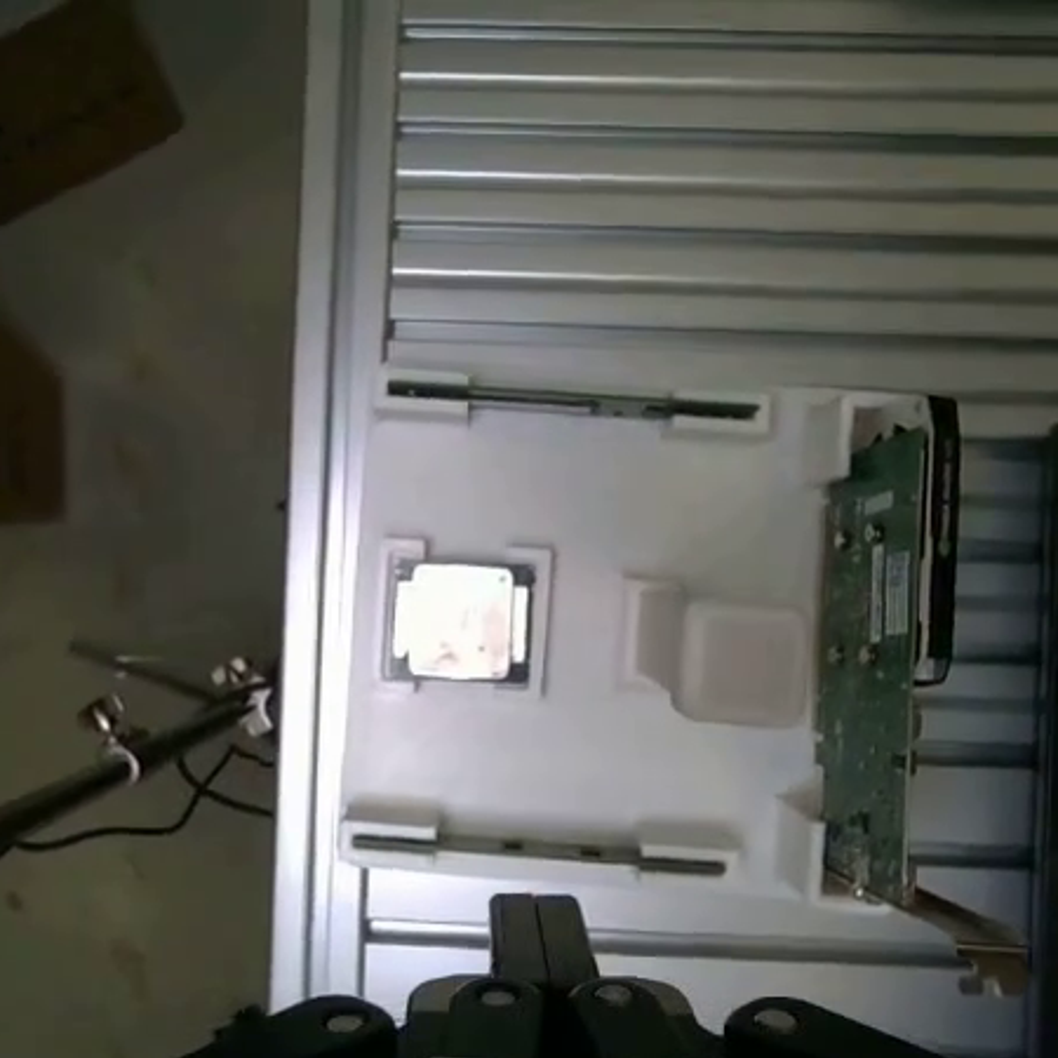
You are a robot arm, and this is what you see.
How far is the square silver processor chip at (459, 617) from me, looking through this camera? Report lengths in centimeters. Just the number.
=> 34.5
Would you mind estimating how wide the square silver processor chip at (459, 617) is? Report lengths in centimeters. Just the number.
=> 5.0
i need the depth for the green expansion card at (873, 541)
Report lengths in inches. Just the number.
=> 12.0
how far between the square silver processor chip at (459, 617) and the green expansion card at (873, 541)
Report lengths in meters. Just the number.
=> 0.145
